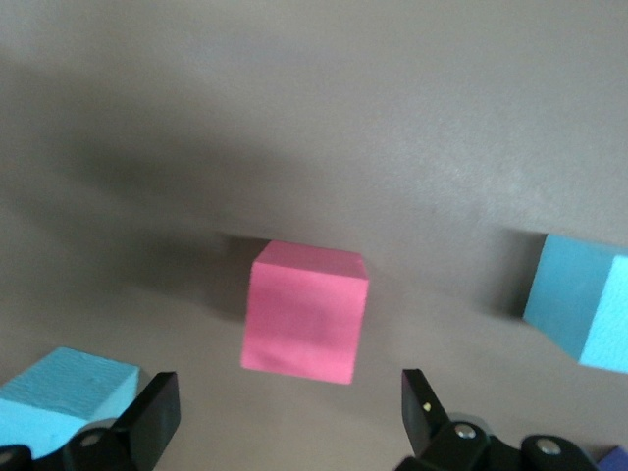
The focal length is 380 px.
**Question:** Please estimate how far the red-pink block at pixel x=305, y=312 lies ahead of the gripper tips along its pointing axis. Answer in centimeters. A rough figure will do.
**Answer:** 4

